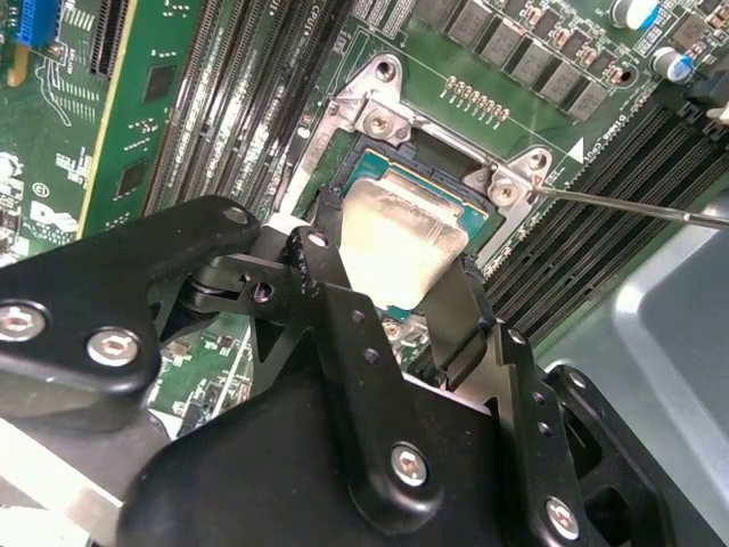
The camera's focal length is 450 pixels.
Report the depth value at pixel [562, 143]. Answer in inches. Roughly 5.5 inches.
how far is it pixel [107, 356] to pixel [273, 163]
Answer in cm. roughly 9.5 centimeters
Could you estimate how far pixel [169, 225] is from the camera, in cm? It's about 9.0 centimeters away.
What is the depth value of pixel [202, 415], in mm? The depth is 223 millimeters.
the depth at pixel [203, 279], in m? Depth: 0.098 meters.
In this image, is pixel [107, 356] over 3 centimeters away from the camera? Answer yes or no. yes
